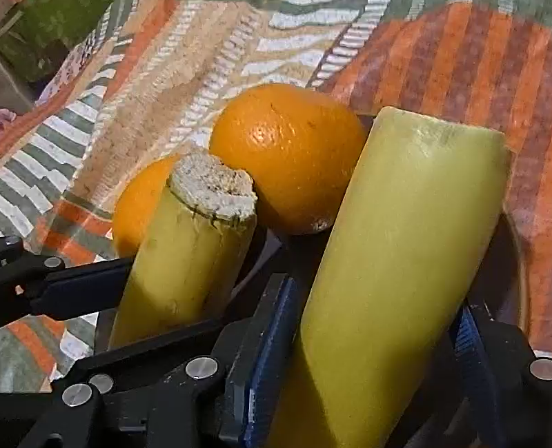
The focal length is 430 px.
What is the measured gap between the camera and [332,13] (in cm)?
26.9

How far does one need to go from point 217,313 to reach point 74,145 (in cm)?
30.1

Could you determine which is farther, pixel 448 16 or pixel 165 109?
pixel 165 109

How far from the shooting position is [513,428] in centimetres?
6.0

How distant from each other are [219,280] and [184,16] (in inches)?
10.72

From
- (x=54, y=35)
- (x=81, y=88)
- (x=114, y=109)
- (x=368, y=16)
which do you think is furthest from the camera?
(x=54, y=35)

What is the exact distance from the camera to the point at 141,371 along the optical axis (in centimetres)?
11.4

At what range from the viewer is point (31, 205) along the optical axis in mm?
310

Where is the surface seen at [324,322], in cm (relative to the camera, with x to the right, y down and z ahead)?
(1.1, 2.4, 9.9)

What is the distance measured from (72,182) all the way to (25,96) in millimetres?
1568

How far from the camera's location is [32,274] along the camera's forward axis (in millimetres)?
138

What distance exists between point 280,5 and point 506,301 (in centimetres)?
27.8

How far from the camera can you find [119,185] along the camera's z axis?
0.29m

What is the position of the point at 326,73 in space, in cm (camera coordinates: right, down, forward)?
(2.8, -8.8, 23.7)

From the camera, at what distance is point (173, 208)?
0.412 feet

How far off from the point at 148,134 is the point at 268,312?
23.0cm

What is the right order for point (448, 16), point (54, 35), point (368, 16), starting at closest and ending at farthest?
point (448, 16), point (368, 16), point (54, 35)

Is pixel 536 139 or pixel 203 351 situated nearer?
pixel 203 351

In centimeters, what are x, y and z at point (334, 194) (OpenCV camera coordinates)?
(2.1, -1.1, 15.3)

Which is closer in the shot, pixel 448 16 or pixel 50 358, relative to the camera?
pixel 448 16

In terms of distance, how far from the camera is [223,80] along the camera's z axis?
0.982 ft

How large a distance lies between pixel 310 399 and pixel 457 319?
4.2cm

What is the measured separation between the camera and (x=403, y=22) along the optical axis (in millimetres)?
227
